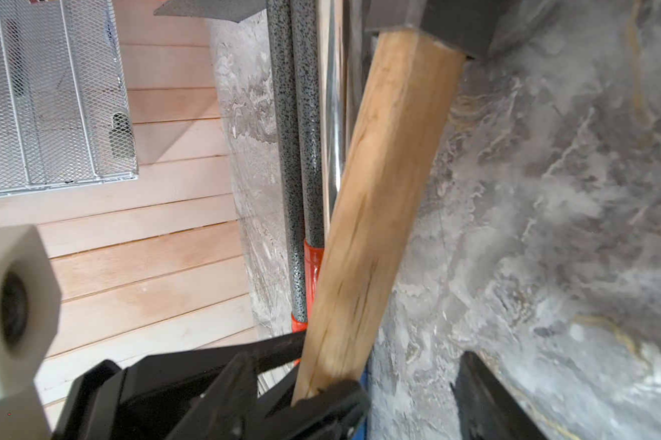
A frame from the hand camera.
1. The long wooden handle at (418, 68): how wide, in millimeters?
24 millimeters.
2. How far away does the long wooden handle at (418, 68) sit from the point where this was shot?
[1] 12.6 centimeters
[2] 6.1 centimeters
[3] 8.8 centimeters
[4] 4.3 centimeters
3
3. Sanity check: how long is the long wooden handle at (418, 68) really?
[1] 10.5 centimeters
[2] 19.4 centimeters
1
